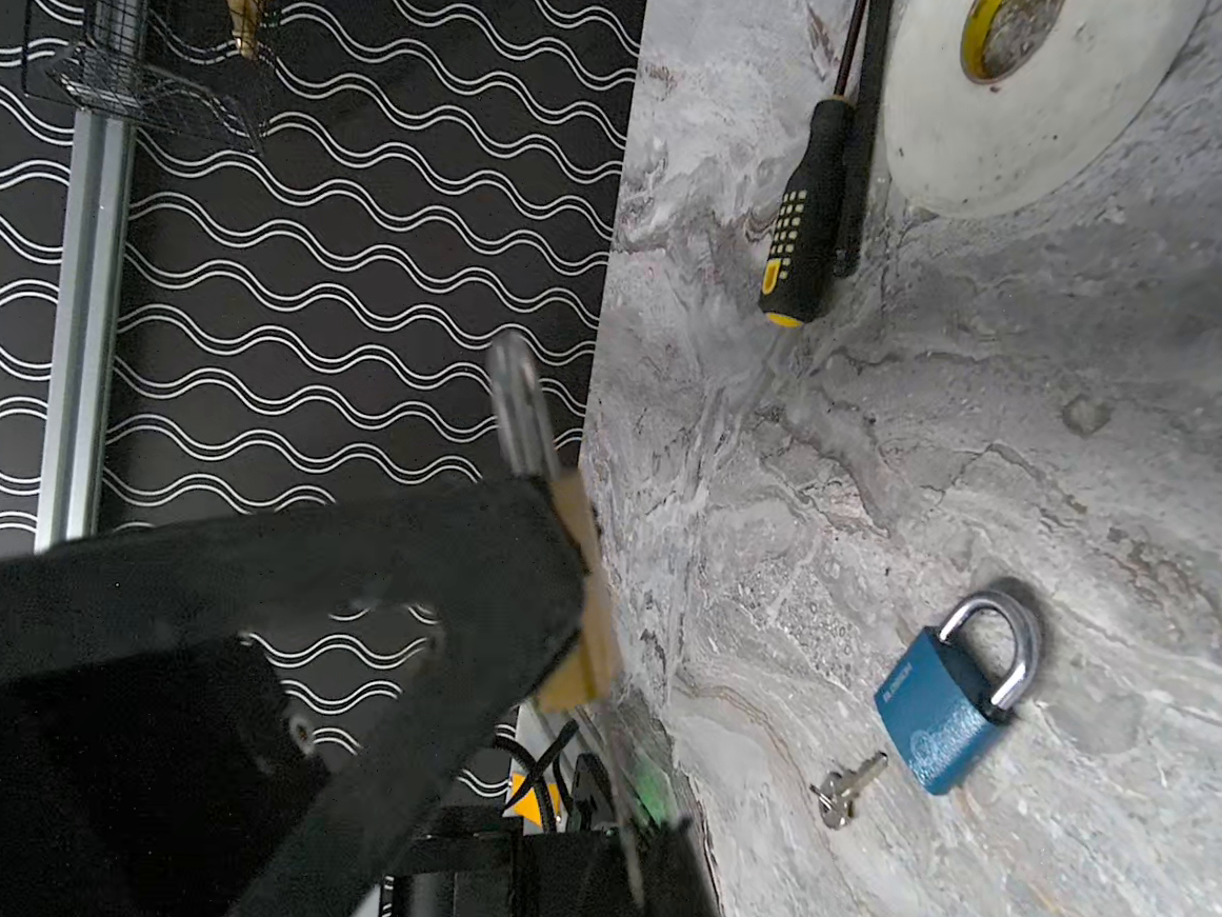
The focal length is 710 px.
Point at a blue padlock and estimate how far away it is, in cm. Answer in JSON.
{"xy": [941, 706], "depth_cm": 22.2}
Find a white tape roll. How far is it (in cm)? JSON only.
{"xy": [989, 144], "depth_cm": 23.4}
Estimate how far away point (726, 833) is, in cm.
35.1
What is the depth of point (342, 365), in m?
0.614
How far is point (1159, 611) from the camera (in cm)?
18.0
